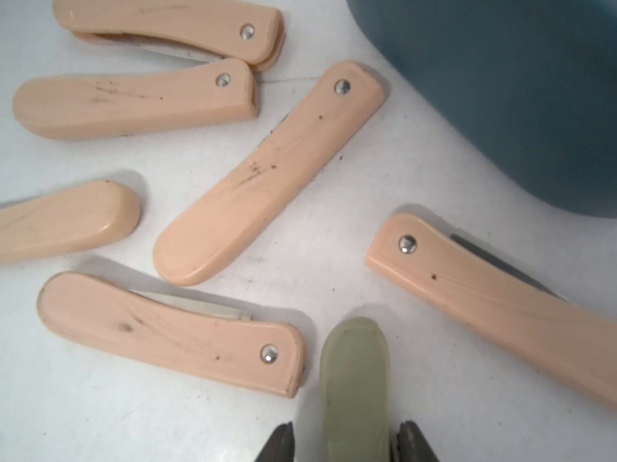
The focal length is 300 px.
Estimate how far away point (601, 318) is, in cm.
8.7
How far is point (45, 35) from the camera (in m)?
0.134
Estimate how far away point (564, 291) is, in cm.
9.7
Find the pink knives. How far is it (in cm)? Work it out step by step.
Pixel: (169, 332)
Endpoints: (38, 298), (305, 364)
Span in the image = sqrt((305 - 38)**2 + (364 - 298)**2) = 275 px
Real span ~ 9.8 cm
Depth = focal length * real span / span in the image = 300 * 9.8 / 275 = 10.7 cm
